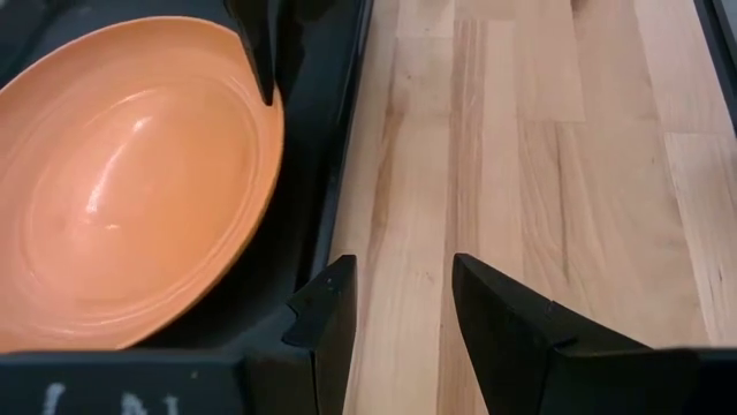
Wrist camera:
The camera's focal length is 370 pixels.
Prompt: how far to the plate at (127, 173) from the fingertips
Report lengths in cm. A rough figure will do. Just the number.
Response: 25

